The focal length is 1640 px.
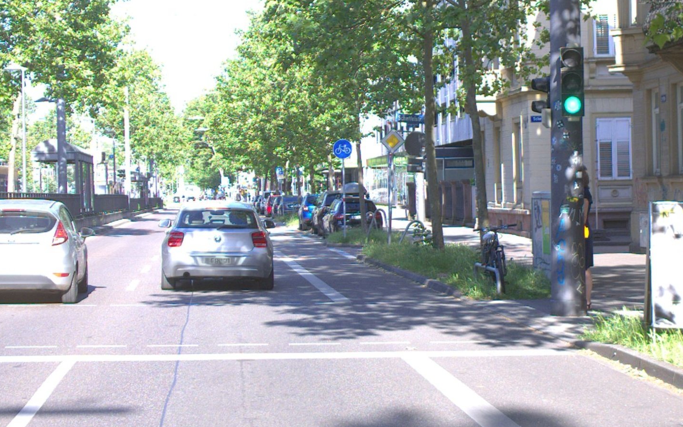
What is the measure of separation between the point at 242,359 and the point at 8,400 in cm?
353

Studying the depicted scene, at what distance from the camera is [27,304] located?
2345 cm

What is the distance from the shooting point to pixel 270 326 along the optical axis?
19.2 meters

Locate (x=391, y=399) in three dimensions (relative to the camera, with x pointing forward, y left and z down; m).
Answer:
(12.18, -0.37, 1.37)

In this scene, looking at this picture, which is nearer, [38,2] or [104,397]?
[104,397]

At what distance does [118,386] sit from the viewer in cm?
1316

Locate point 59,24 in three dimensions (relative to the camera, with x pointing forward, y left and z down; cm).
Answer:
(4872, 838, -558)

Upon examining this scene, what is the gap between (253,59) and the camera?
74896 millimetres

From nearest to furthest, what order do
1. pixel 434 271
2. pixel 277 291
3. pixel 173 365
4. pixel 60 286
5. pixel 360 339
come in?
1. pixel 173 365
2. pixel 360 339
3. pixel 60 286
4. pixel 277 291
5. pixel 434 271

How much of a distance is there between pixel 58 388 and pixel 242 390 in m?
1.46

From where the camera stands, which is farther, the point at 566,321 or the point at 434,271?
the point at 434,271

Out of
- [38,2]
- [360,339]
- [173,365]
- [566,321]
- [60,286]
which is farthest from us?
[38,2]

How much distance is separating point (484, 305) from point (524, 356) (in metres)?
7.27

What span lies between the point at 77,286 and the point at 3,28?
27.3 metres

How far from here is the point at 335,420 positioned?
11125 millimetres

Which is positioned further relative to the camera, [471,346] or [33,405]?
[471,346]

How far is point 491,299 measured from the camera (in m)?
23.0

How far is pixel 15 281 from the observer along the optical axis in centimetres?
2140

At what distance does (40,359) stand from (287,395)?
12.3ft

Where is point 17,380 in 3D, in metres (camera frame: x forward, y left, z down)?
(13.55, 2.68, 1.37)

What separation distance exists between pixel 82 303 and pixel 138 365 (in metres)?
7.34

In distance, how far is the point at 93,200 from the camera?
64122mm

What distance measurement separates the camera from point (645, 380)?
13.4 metres
